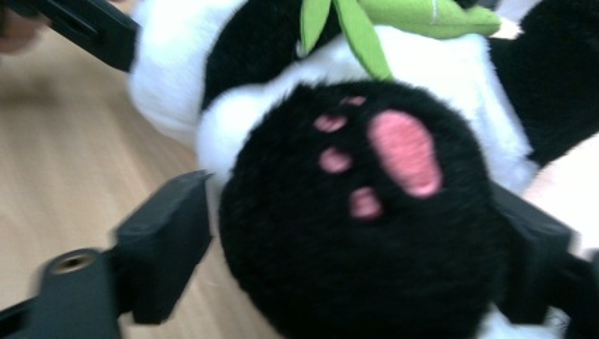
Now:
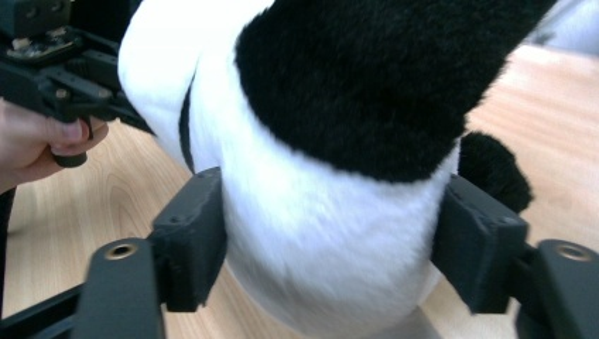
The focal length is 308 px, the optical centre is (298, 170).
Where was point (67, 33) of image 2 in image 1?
out of view
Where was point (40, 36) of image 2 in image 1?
out of view
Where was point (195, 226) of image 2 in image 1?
on the gripper
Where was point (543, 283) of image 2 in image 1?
on the gripper
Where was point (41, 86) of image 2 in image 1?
out of view
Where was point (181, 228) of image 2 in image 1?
on the gripper
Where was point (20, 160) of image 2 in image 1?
out of view
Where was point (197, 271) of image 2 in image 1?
on the gripper
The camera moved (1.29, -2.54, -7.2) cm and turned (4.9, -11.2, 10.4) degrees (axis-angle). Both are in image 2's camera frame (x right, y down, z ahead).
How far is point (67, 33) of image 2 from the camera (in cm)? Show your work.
In image 1: out of view, so can't triangulate
Estimated depth ≈ 21.5 cm
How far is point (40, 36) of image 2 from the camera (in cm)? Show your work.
In image 1: out of view, so can't triangulate
Estimated depth ≈ 19.9 cm
